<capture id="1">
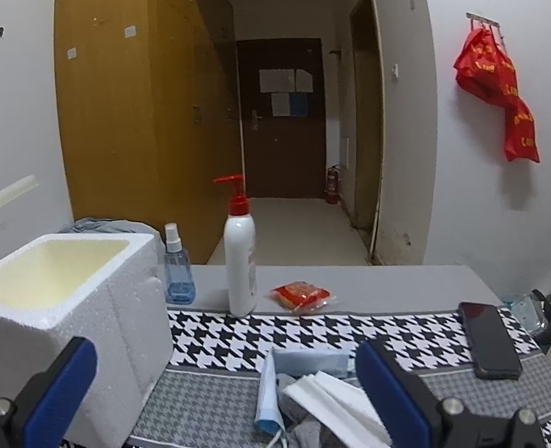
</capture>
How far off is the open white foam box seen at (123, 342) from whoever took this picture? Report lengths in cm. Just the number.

23.8

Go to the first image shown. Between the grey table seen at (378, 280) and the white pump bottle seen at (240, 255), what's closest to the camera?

white pump bottle

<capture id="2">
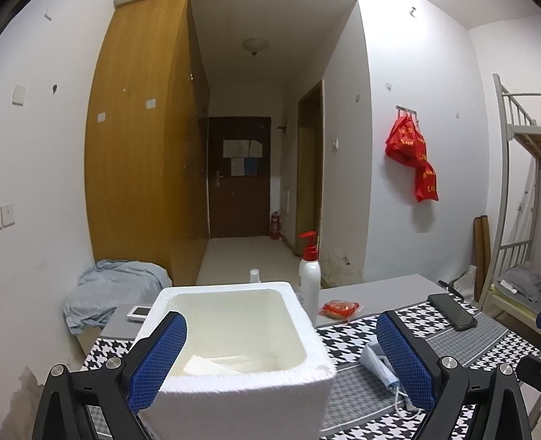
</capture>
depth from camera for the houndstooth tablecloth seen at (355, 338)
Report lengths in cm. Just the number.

40.1

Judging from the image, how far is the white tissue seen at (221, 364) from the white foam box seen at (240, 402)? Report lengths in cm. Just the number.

18.2

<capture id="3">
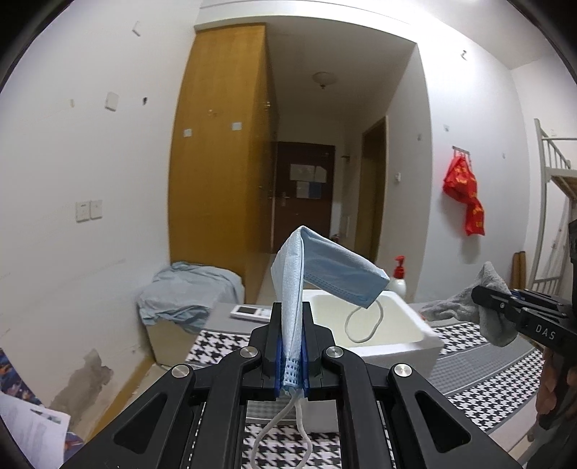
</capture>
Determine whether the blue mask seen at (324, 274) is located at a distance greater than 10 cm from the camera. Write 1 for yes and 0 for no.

1

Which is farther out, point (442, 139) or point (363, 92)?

point (363, 92)

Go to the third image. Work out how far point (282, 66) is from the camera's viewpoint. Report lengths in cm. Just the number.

183.1

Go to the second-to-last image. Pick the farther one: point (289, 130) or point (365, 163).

point (289, 130)

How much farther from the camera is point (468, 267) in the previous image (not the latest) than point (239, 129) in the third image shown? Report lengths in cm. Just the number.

33.0

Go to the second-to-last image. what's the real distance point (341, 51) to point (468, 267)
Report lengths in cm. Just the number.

229.1

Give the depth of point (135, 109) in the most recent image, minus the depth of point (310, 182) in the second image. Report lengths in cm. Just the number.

-206.8

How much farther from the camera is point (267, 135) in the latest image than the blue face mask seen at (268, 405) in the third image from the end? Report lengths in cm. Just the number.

191.1

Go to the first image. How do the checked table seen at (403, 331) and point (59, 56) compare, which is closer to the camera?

checked table seen at (403, 331)

